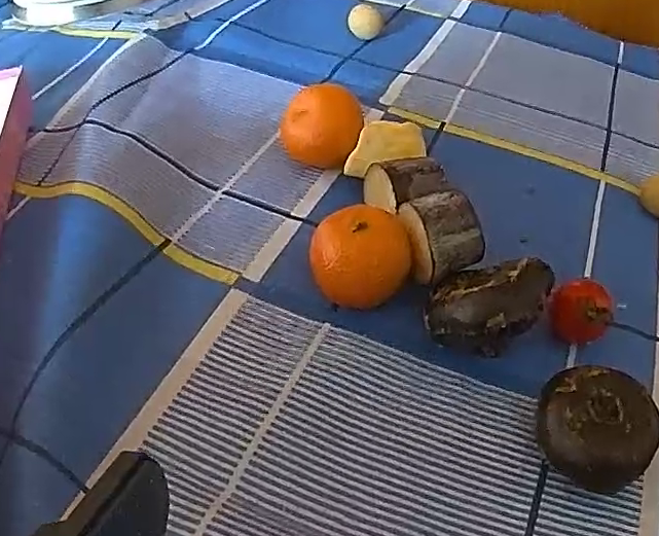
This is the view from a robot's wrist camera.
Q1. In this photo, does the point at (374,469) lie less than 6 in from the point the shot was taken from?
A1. nope

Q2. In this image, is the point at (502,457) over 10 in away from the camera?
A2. nope

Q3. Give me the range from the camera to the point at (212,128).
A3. ~13.2 in

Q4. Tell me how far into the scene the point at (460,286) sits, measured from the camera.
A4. ~8.8 in

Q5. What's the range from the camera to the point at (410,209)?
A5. ~9.5 in

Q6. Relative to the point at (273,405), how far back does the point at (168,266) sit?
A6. ~1.8 in

